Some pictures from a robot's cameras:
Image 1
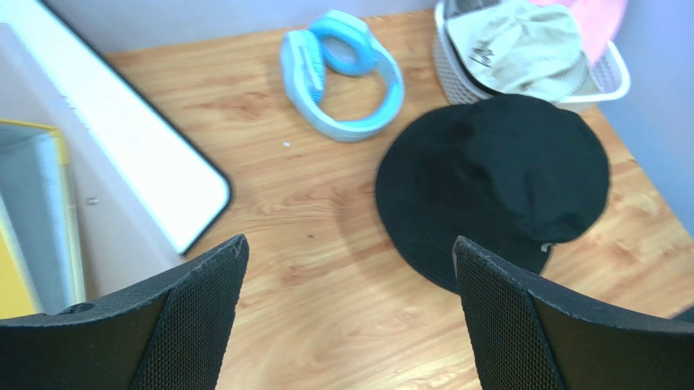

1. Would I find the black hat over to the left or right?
Right.
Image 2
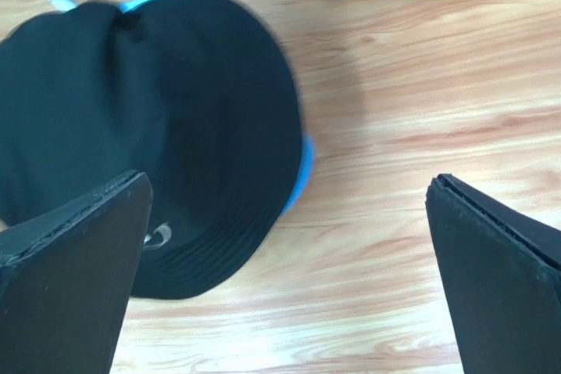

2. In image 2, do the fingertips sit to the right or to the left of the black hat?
Right.
